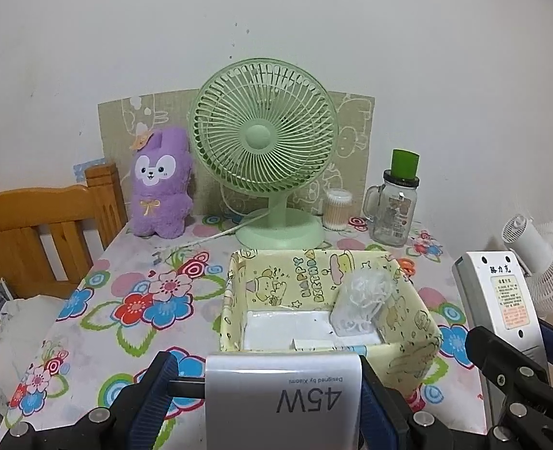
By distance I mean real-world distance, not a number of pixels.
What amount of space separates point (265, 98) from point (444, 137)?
1.591 ft

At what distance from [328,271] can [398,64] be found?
50.4 cm

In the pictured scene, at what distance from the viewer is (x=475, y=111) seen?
58.6cm

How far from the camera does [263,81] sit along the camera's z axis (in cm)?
37.2

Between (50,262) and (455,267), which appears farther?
(50,262)

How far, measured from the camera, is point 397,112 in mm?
594

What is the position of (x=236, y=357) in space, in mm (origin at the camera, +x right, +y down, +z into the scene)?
(-13, 44, 93)

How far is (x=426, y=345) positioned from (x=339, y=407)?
0.564ft

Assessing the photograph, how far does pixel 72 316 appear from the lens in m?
0.351

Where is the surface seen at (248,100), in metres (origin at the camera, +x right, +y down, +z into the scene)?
(-0.036, -0.172, 0.381)

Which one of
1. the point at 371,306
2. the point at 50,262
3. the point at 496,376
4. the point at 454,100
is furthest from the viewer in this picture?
the point at 50,262

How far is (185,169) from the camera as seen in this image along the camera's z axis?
0.559 metres

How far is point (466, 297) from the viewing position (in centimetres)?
13.2

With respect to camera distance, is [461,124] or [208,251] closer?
[208,251]

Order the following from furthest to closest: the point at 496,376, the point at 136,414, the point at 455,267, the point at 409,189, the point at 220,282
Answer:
the point at 409,189 → the point at 220,282 → the point at 455,267 → the point at 496,376 → the point at 136,414

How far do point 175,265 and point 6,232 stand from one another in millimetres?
617

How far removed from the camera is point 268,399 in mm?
85

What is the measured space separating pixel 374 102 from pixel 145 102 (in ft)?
1.579

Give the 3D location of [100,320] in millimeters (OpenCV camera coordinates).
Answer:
(-250, 126, 350)

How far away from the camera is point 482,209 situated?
701 mm

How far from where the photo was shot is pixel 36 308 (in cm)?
43.7

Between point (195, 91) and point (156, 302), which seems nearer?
point (156, 302)

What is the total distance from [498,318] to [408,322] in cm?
17.3
